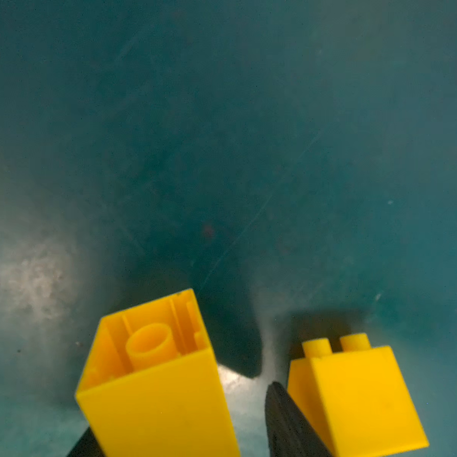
L/R of the larger yellow lego at pixel 139,406 w.r.t. gripper: Left.
